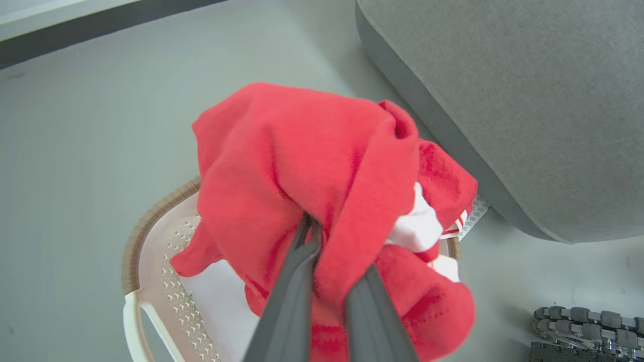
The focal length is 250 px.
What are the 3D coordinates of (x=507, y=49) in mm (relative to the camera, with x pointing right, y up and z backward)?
(217, 169, -277)

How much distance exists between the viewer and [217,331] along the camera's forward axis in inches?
10.56

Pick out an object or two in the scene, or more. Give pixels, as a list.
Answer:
- red clothing (311, 166)

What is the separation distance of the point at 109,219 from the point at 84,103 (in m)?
0.20

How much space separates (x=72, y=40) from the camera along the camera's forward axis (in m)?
0.38

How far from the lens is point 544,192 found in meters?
0.33

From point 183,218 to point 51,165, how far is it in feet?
0.91

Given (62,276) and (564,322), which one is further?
(564,322)

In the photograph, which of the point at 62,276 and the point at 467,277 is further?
the point at 467,277

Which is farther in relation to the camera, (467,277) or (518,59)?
(467,277)

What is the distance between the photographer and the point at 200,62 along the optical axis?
439 millimetres

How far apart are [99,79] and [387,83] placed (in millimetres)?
528

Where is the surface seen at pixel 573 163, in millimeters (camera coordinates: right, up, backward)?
(305, 35, -284)

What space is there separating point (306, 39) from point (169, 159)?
366 millimetres

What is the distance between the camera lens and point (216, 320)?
272mm

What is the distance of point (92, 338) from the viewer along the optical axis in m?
0.29

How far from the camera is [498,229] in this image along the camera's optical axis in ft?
1.60

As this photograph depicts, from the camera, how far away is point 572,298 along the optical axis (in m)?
0.48
